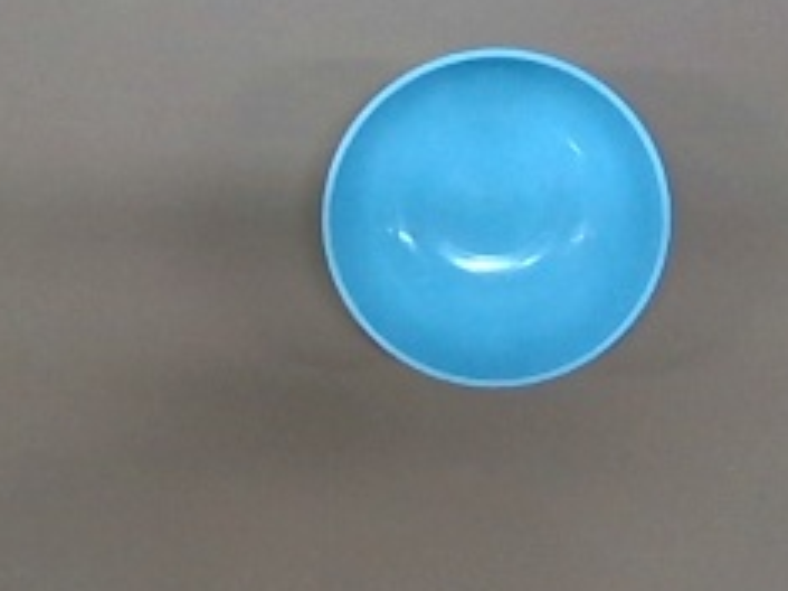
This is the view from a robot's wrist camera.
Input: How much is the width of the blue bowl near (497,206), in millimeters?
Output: 140 mm.
